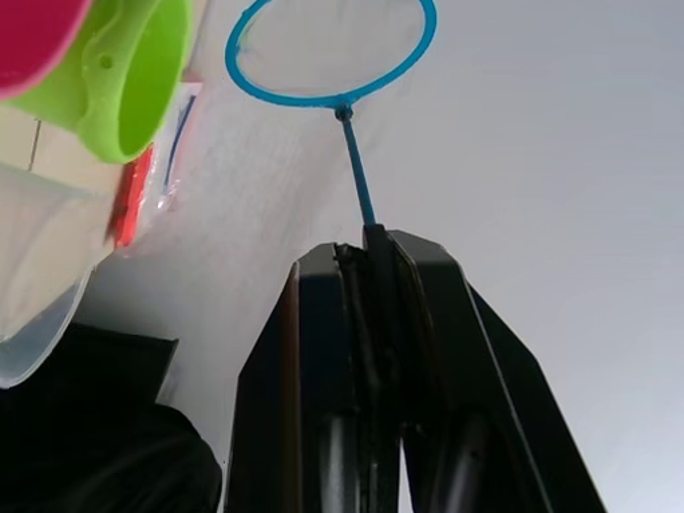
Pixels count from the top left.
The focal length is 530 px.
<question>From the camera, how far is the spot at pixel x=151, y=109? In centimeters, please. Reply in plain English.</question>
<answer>Its depth is about 35.7 cm.</answer>
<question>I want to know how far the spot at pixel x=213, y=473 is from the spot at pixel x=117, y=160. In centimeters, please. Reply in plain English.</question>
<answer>Close to 67.5 cm.</answer>
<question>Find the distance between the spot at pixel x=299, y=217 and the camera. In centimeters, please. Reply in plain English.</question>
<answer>The spot at pixel x=299, y=217 sits about 82.3 cm away.</answer>
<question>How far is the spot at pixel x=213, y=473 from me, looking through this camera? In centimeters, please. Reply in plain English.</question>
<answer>Roughly 83.5 cm.</answer>
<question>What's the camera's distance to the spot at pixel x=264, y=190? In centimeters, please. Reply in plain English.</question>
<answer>I'd estimate 81.0 cm.</answer>
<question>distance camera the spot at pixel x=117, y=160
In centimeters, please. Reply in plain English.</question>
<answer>About 30.5 cm.</answer>
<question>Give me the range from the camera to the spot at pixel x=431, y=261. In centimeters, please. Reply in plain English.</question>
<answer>It's 7.6 cm away.</answer>
